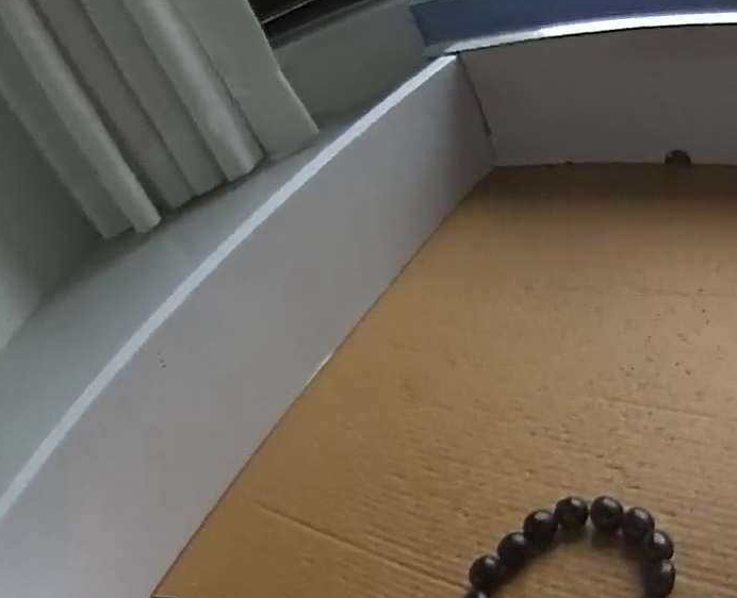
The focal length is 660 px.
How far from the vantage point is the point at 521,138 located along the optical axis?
452 millimetres

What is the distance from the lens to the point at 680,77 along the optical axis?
0.343 m

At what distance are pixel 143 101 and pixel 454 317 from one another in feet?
1.827

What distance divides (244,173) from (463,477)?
598 millimetres

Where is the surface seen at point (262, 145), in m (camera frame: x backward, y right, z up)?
(-0.787, -0.130, 0.191)

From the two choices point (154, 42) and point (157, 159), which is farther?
point (157, 159)

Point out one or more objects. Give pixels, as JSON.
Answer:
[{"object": "black bead bracelet", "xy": [573, 586]}]

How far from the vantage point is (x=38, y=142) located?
783 millimetres

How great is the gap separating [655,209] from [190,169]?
0.588 m

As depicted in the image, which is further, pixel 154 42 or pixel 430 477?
pixel 154 42

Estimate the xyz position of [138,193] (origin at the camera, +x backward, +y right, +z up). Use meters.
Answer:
(-0.789, -0.287, 0.141)

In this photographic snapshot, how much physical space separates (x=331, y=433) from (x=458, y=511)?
93 mm

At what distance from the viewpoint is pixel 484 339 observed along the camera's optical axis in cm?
33.3

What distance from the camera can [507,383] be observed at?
11.86 inches

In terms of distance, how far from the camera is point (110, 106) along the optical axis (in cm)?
74.5

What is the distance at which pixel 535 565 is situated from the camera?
218 millimetres

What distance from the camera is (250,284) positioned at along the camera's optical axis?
333 mm

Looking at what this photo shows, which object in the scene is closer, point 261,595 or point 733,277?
point 261,595
